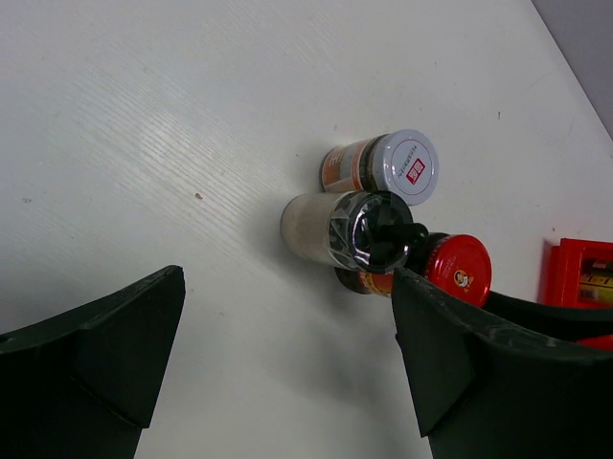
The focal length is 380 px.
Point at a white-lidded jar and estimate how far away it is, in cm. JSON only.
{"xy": [397, 163], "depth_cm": 29.0}
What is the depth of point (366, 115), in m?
0.390
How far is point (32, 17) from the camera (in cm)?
25.5
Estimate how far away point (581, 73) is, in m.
0.565
